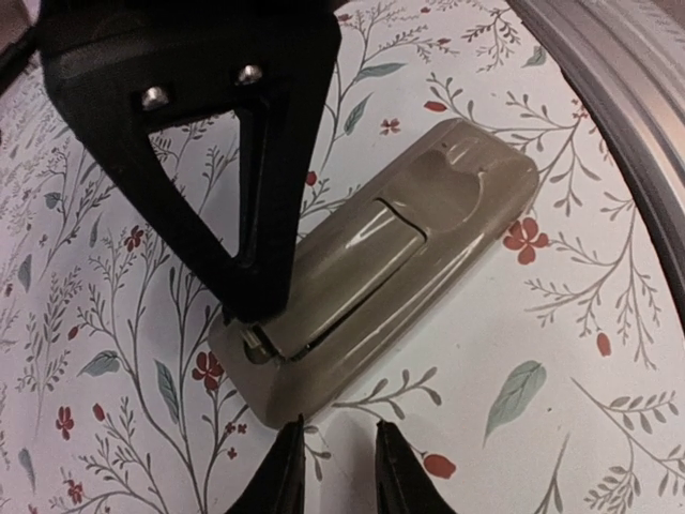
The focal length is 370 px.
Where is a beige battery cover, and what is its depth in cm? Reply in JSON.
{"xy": [381, 259], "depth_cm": 10.9}
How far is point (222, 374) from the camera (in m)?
0.13
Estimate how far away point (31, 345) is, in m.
0.16
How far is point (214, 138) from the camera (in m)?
0.19
